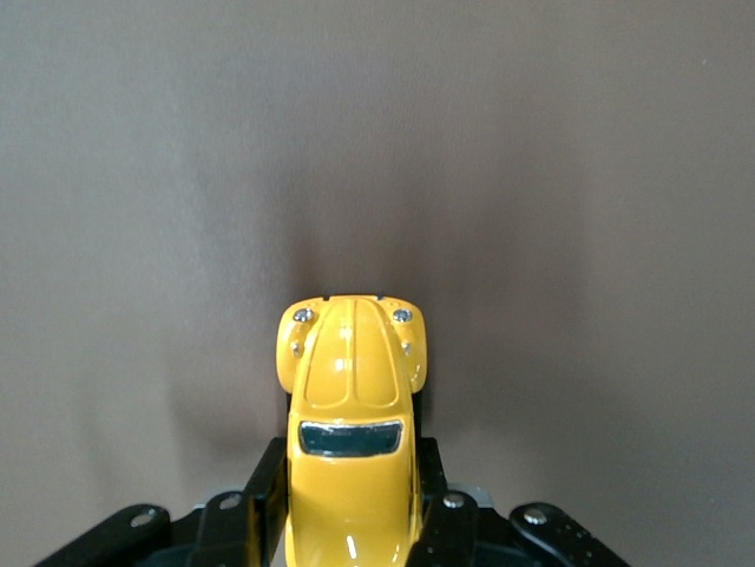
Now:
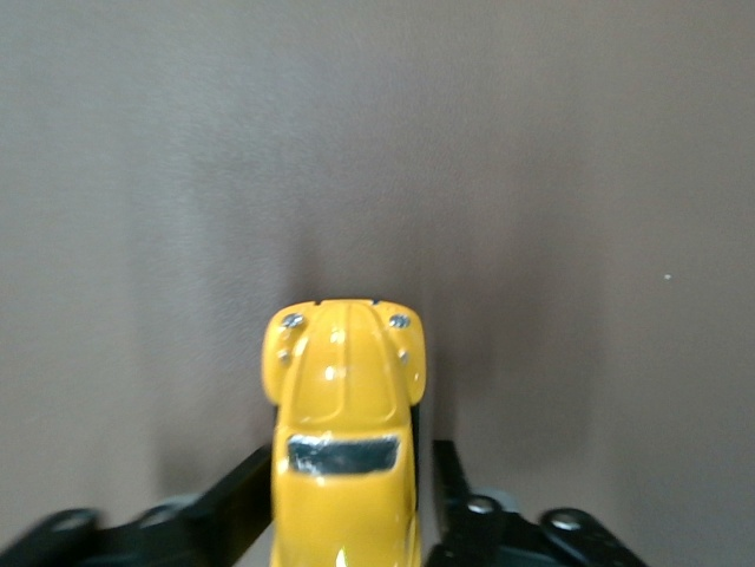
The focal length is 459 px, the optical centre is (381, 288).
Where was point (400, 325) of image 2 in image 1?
moved
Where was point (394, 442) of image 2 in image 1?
moved
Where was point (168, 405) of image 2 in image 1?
out of view
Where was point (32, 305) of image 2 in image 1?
out of view
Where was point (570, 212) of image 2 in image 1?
out of view
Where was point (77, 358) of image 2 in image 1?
out of view
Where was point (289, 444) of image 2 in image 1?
moved
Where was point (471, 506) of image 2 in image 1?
on the gripper
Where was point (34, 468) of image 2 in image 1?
out of view
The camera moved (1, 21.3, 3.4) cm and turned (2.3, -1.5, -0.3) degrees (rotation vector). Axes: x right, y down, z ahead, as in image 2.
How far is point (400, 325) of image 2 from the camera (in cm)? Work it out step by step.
Same point in image 1: it moved, so can't triangulate
Estimated depth ≈ 12.8 cm
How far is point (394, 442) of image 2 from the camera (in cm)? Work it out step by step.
Same point in image 1: it moved, so can't triangulate
Estimated depth ≈ 11.6 cm
